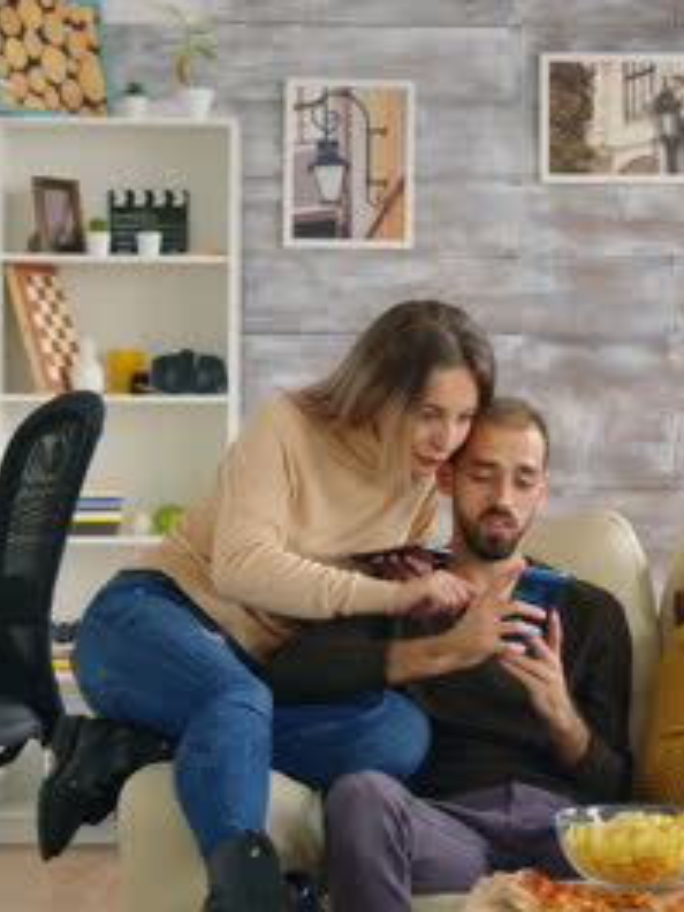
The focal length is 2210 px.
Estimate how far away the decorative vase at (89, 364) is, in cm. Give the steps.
Opposite edges: (83, 335), (87, 391)
True size ~ 15.5 cm
Apparent size = sqrt((87 - 83)**2 + (391 - 335)**2) = 56 px
Distance from the camera = focal length * true size / apparent size = 2210 * 15.5 / 56 = 611.7 cm
